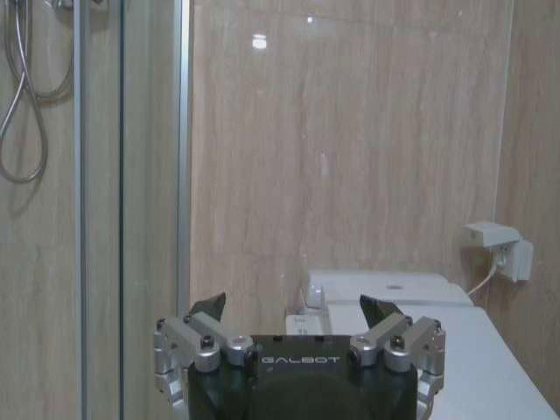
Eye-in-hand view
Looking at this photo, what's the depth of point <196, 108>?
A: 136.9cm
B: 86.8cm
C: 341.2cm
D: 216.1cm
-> B
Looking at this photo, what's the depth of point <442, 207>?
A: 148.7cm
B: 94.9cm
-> B
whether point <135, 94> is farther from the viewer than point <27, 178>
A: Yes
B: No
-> B
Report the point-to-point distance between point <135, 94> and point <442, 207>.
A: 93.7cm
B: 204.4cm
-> A
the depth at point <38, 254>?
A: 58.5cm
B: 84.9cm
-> B
